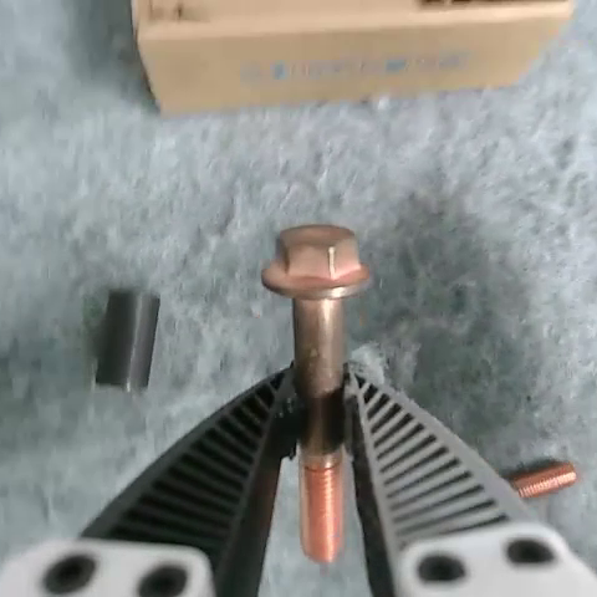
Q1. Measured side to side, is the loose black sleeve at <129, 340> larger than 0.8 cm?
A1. Yes.

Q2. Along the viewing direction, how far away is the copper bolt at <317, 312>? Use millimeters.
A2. ~114 mm.

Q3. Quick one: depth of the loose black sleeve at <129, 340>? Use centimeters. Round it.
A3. ~22 cm.

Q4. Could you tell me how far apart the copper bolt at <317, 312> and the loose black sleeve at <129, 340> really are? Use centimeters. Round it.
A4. ~13 cm.

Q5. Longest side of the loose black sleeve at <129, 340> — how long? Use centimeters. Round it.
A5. ~4 cm.

